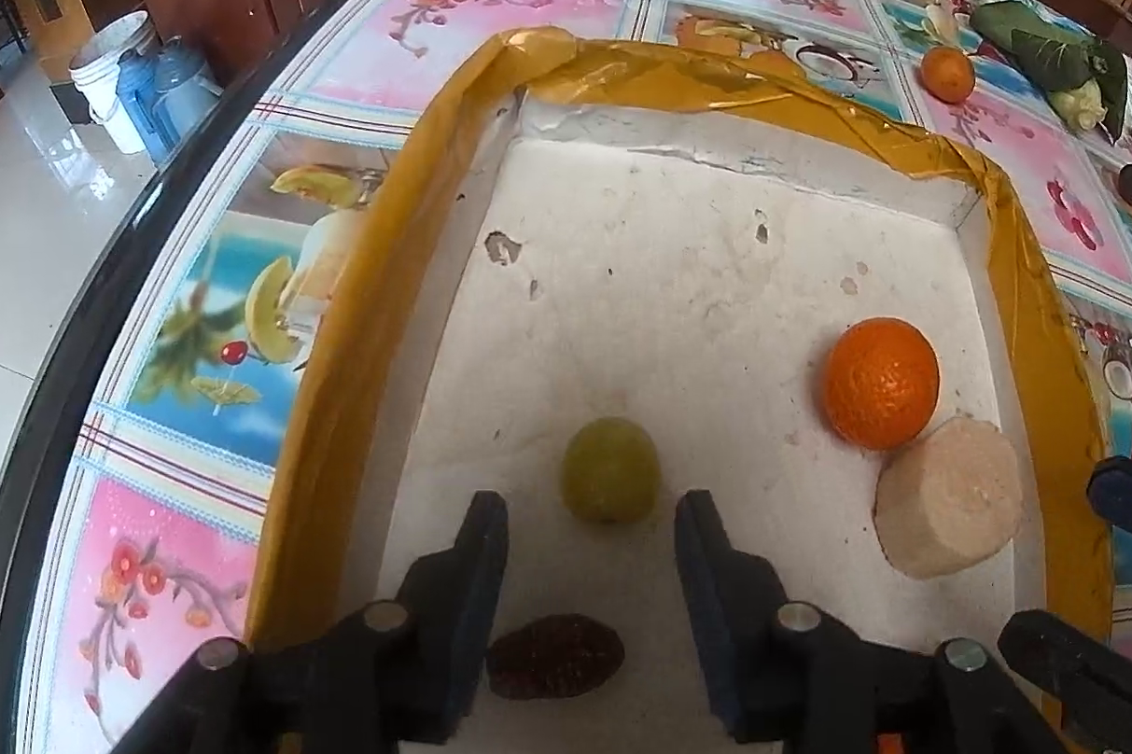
Horizontal move in the image needed to bring the green fruit located at (609, 470) to the foam tray located at (344, 314): left.
the on-screen vertical direction for getting the green fruit located at (609, 470) to the foam tray located at (344, 314) is up
